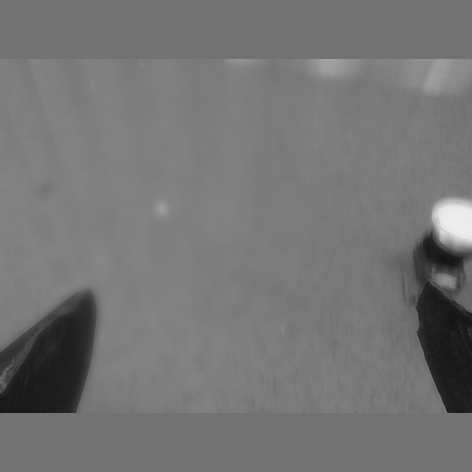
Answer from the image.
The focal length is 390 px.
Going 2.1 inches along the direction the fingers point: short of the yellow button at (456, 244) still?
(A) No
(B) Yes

B

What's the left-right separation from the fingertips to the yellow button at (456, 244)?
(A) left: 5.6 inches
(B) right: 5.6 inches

B

